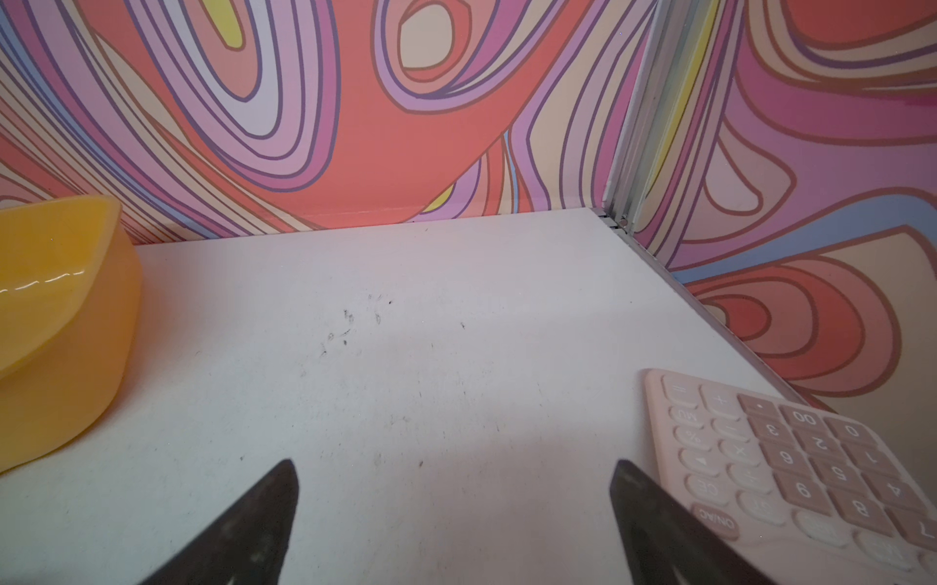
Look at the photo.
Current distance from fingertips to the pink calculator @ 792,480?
About 7.3 inches
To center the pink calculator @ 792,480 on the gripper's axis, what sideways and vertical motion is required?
Right by 6.6 inches; down by 2.4 inches
